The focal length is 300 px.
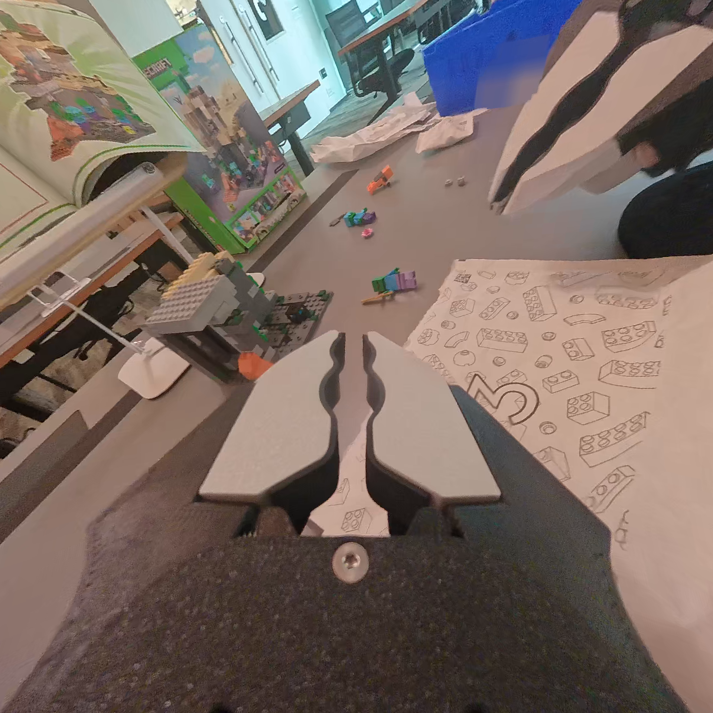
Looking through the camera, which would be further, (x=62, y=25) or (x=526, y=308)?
(x=62, y=25)

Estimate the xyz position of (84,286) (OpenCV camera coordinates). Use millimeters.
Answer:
(-1124, -290, 1235)

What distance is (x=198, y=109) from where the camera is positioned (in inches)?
17.83

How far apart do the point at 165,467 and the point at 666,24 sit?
27.0 cm

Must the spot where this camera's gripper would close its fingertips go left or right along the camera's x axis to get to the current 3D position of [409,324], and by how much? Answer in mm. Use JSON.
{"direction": "right", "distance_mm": 47}

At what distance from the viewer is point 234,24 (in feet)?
13.068

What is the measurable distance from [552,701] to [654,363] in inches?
6.11

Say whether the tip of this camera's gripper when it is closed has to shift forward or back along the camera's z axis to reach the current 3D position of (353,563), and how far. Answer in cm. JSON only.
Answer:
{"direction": "back", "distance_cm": 9.2}

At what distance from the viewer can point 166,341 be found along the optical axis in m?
0.264

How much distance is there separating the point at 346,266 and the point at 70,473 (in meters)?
0.393

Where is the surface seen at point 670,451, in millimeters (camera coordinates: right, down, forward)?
(109, 33, 104)

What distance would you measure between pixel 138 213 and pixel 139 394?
7.987 feet

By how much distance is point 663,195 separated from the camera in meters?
0.201

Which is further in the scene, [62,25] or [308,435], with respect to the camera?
[62,25]

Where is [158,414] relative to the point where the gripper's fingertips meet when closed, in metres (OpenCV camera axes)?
(-0.221, 0.075, 0.193)

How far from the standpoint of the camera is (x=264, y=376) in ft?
0.316

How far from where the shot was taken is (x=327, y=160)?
63.6cm

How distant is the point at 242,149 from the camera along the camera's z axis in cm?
50.7

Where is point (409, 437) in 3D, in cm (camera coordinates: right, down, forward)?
(1.4, 2.1, 7.7)

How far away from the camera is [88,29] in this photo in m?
0.330

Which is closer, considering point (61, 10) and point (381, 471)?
point (381, 471)

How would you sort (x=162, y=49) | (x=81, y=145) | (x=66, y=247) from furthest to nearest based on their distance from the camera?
(x=162, y=49) > (x=66, y=247) > (x=81, y=145)

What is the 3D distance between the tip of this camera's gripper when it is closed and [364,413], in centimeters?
9.1

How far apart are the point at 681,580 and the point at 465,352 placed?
136 millimetres

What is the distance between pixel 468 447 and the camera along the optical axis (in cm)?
7.4

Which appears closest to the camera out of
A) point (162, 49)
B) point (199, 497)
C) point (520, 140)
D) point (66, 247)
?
point (199, 497)

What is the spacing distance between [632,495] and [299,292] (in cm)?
34.2
